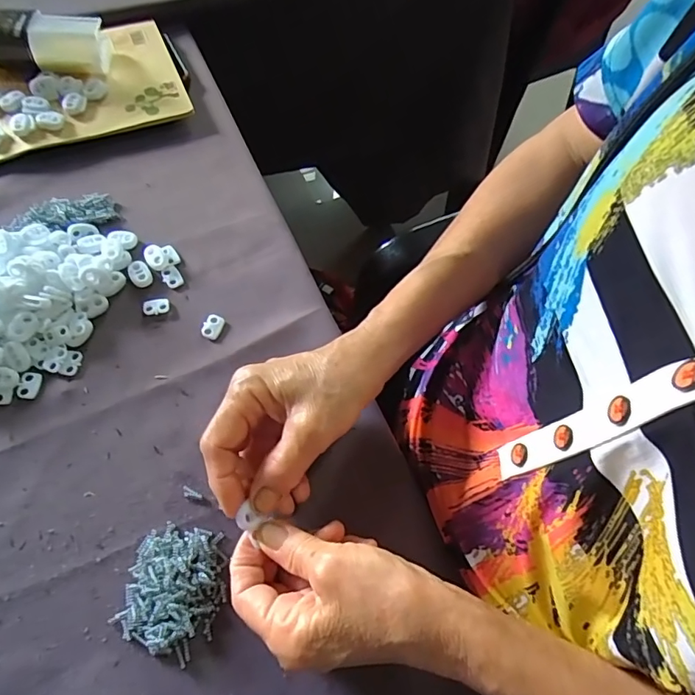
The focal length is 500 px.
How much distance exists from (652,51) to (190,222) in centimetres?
31.1

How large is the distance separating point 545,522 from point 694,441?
8.7cm

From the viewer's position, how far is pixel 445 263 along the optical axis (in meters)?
0.308

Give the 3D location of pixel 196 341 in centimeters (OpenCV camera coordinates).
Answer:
(-10.8, -0.4, 34.9)

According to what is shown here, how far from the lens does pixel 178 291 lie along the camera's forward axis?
36.8cm

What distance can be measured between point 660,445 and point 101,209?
0.397m

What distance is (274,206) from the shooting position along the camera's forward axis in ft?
1.368

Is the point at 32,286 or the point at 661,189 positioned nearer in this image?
the point at 661,189

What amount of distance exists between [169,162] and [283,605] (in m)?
0.366

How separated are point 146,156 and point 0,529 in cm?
31.3

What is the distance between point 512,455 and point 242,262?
0.245 m

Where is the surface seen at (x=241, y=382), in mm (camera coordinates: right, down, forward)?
(-57, 19, 264)

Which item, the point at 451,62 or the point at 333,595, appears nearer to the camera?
the point at 333,595

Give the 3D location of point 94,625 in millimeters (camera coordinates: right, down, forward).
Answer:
(-142, 156, 265)

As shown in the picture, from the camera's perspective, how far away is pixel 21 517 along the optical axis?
0.936 ft

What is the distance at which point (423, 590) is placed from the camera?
22.0cm

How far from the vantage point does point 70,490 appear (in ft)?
0.967

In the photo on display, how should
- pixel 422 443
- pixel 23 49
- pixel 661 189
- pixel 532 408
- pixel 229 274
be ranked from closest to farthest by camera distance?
pixel 661 189
pixel 532 408
pixel 422 443
pixel 229 274
pixel 23 49

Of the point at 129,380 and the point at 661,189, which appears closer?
the point at 661,189

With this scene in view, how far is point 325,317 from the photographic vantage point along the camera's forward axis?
14.42 inches

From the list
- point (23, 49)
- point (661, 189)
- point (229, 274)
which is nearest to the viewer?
point (661, 189)

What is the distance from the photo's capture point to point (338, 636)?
217 mm

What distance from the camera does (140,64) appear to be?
18.07 inches
